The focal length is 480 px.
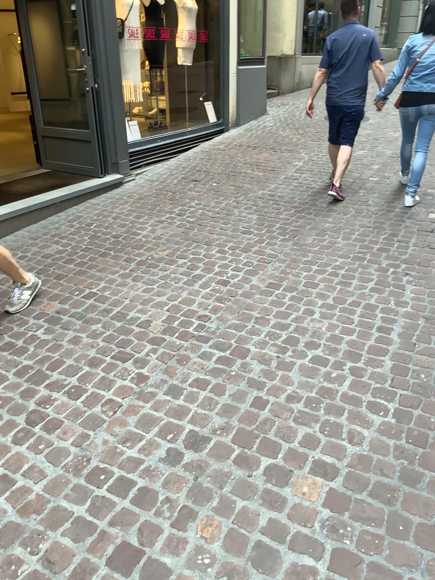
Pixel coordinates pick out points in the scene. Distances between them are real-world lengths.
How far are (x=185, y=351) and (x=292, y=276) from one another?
106 cm

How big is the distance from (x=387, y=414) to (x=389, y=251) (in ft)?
5.72

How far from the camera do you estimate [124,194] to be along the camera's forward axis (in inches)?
196

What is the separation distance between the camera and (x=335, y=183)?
15.4 ft

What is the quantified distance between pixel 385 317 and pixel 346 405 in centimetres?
81

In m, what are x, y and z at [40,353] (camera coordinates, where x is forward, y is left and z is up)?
(2.63, 0.96, -0.38)

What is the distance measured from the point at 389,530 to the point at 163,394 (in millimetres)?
1128

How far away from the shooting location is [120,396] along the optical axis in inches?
91.2

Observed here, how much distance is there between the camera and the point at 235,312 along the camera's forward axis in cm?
293

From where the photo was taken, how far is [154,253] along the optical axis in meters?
3.70

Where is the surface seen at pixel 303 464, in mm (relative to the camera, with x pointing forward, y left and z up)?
(1900, -344, -714)

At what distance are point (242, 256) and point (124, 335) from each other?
4.01 ft

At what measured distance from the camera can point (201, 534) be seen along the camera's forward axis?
1662mm

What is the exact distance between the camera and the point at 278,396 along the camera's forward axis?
226 centimetres

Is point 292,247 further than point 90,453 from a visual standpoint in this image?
Yes

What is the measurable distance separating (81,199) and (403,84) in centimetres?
316

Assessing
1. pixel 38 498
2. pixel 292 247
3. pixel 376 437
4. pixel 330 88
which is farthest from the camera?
pixel 330 88

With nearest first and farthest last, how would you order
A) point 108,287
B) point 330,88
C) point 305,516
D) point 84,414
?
point 305,516
point 84,414
point 108,287
point 330,88

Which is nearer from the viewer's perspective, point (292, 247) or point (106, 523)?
point (106, 523)

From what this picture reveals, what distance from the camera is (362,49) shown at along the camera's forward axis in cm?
424

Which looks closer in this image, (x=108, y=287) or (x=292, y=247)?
(x=108, y=287)

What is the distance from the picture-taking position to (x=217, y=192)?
16.2ft

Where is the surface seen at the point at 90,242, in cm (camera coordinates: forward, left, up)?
(393, 103, 34)
